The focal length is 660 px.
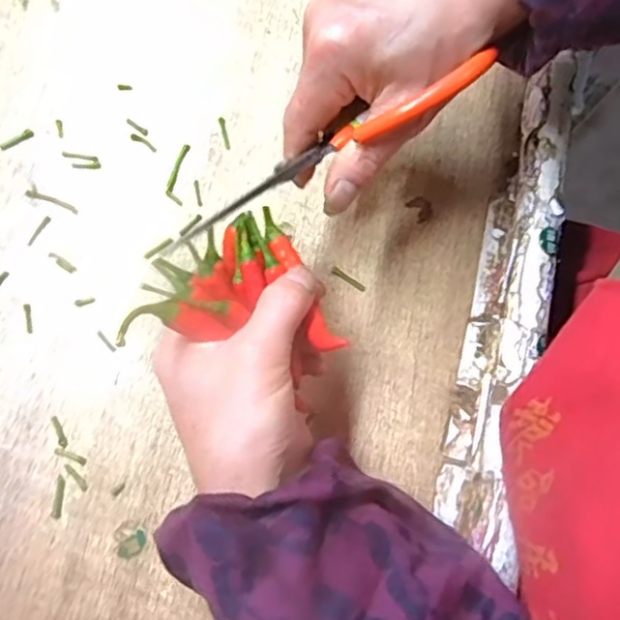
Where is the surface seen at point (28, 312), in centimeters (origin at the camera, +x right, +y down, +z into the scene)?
(-15.8, 0.1, 36.9)

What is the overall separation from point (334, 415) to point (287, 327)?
9.9 cm

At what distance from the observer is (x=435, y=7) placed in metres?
0.270

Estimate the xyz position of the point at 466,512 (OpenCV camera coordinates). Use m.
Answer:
(0.083, 0.107, 0.356)

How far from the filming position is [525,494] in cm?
28.7

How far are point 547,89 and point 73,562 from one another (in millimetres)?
369

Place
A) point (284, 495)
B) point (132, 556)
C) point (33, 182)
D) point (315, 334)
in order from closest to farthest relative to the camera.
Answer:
point (284, 495)
point (315, 334)
point (132, 556)
point (33, 182)

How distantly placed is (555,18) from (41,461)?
0.325 meters

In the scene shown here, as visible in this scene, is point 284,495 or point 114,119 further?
point 114,119

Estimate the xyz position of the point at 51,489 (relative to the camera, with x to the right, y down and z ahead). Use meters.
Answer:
(-0.136, 0.094, 0.349)

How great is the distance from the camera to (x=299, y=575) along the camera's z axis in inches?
9.96

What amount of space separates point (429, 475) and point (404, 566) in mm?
87

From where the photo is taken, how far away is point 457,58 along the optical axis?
27.7 cm

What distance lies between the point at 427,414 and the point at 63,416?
0.650 ft

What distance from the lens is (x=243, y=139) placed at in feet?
1.301

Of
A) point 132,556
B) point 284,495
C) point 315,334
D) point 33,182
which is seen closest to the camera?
point 284,495

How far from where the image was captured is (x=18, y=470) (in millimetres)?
350

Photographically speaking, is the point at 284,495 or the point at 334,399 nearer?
the point at 284,495

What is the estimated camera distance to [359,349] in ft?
1.219

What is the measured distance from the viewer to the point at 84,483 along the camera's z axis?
351mm

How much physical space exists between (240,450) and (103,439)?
4.76 inches

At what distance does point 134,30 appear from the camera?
0.408 m

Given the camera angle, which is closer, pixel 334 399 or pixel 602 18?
pixel 602 18
